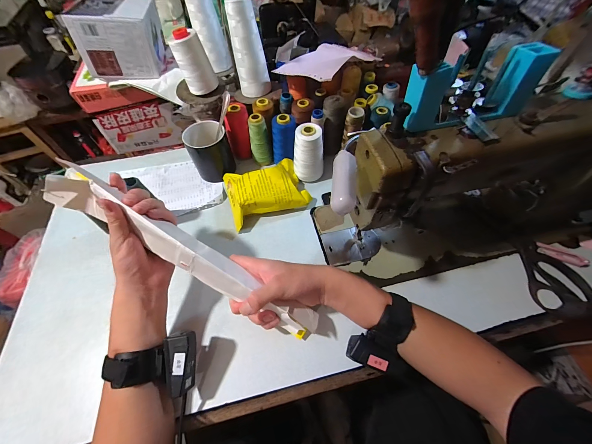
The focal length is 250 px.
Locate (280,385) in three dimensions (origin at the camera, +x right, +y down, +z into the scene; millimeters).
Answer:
(-21, 220, 336)

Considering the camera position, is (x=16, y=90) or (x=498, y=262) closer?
(x=498, y=262)

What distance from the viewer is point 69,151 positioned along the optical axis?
4.957 feet

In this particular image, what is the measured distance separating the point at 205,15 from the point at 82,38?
0.32 meters

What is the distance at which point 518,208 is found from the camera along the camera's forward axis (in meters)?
0.40

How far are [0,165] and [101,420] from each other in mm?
1928

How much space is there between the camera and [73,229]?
0.47m

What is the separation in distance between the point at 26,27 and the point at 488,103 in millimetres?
2294

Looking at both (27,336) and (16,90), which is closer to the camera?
(27,336)

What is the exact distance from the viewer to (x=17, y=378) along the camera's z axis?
34.1 centimetres

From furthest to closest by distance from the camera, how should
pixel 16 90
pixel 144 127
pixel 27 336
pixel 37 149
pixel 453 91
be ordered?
1. pixel 37 149
2. pixel 16 90
3. pixel 144 127
4. pixel 27 336
5. pixel 453 91

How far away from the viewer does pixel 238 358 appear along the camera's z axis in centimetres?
35.0

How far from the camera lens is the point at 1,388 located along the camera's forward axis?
0.34 metres

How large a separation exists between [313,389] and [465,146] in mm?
353

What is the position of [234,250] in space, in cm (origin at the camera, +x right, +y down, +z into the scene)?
(-10.9, 5.1, 44.1)

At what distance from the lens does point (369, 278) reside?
0.41 metres

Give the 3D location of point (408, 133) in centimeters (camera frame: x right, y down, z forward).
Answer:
(12.0, -9.5, 26.6)

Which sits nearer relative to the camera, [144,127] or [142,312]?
[142,312]

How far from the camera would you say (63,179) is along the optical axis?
0.28 metres

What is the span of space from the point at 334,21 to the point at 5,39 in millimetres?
1776

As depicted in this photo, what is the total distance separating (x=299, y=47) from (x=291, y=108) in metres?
0.21

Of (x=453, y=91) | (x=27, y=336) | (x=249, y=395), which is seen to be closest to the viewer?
(x=453, y=91)

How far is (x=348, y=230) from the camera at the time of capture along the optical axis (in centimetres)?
46.2
